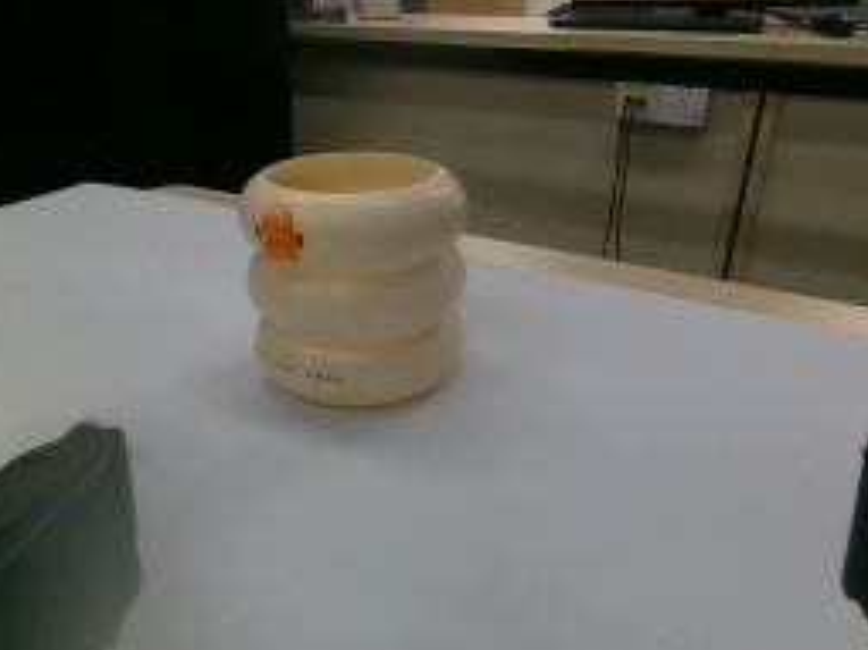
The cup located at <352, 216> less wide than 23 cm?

yes

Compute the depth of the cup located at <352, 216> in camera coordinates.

29.7 cm

